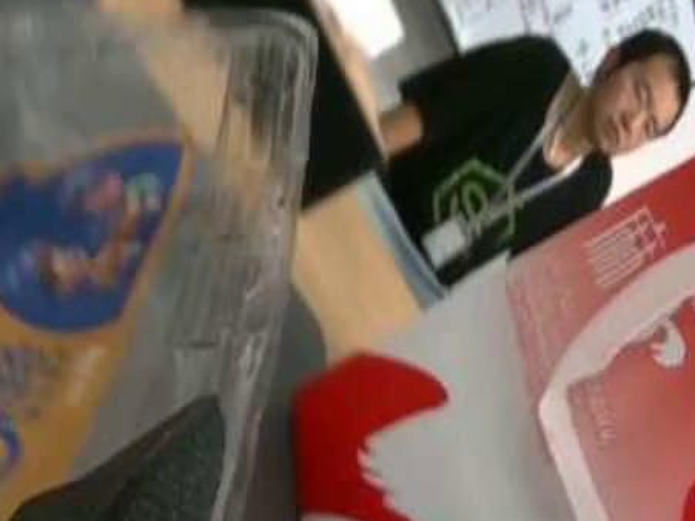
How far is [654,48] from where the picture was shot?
1.634 m

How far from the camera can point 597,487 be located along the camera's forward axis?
0.969 ft

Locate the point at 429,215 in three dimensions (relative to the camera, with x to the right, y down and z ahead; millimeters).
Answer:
(200, -81, 1865)

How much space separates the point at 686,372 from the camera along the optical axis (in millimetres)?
296

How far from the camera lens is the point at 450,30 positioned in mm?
2612

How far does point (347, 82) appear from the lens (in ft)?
1.768

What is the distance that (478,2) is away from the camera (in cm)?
256.0

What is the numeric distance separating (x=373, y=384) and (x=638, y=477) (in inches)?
6.21

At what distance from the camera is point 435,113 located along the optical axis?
1.764 m

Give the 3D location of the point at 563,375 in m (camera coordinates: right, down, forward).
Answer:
(0.084, 0.034, 0.286)

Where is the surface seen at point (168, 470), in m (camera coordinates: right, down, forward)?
(-0.024, 0.021, 0.104)

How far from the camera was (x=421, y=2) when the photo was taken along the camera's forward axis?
8.656 ft

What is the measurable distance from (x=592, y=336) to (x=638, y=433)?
37 mm

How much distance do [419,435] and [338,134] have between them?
227mm

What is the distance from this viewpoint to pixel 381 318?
0.694 meters

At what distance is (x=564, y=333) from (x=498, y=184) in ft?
4.977
